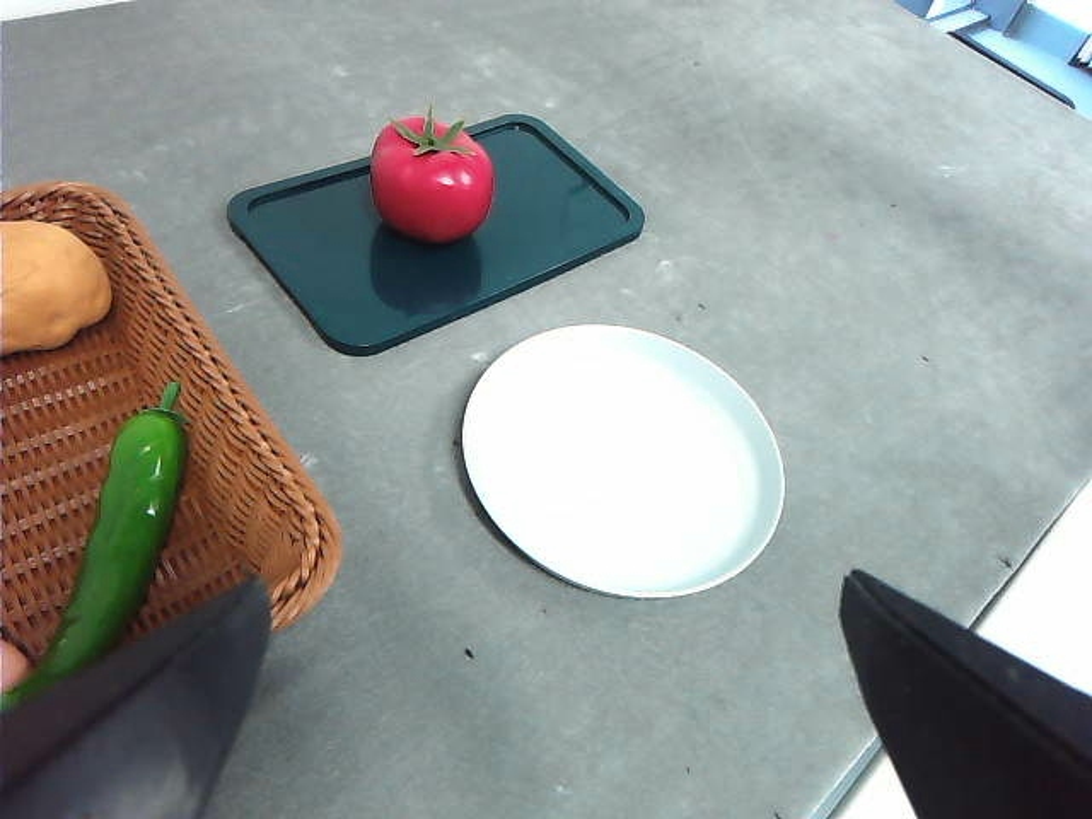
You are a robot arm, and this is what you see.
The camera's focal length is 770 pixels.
Input: A person stands across from the camera looking straight at it. To that person, is the tomato located at x=434, y=180 on the left or right side of the fruit located at x=48, y=284?
Output: Left.
Input: With y growing downward, would a filter keeping objects whose y is smaller than the y of the fruit located at x=48, y=284 keep the green pepper located at x=121, y=538?
Output: No.
